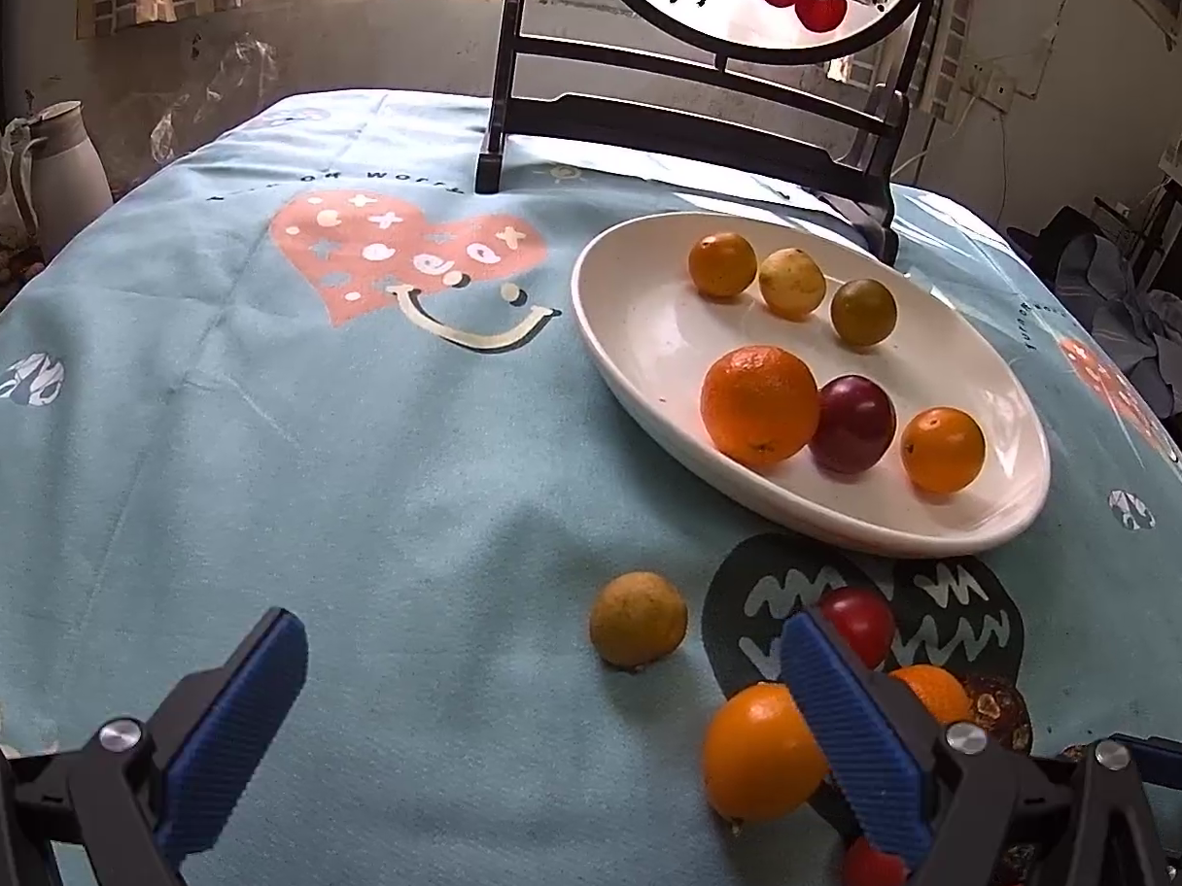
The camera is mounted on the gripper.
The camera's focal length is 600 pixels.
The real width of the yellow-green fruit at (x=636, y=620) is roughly 3 cm.
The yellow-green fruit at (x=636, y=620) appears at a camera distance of 16 cm.
